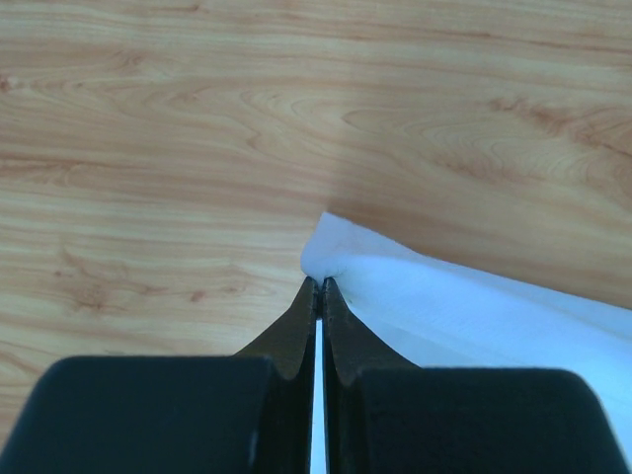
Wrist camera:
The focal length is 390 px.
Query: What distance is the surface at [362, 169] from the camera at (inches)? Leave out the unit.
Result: 8.9
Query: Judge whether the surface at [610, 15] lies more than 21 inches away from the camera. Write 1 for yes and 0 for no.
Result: 0
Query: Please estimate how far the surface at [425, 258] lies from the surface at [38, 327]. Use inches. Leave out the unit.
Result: 9.7
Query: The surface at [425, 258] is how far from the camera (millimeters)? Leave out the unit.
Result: 223
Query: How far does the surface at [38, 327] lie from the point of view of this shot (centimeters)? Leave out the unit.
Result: 24.4
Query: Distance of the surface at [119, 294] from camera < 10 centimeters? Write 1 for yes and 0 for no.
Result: 0
